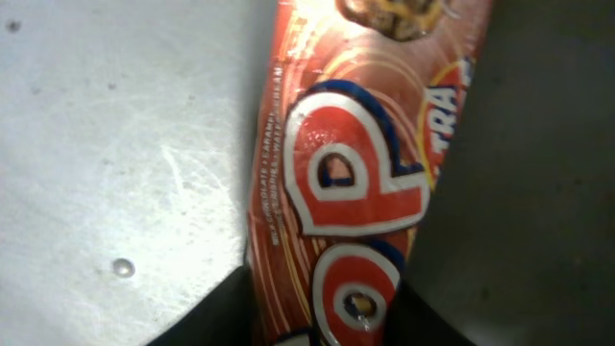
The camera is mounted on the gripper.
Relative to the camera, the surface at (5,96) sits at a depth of 80 millimetres.
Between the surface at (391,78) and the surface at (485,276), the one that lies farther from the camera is the surface at (485,276).
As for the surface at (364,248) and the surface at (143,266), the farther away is the surface at (143,266).
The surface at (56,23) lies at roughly 75 millimetres from the camera.
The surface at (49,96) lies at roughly 80 millimetres from the camera.
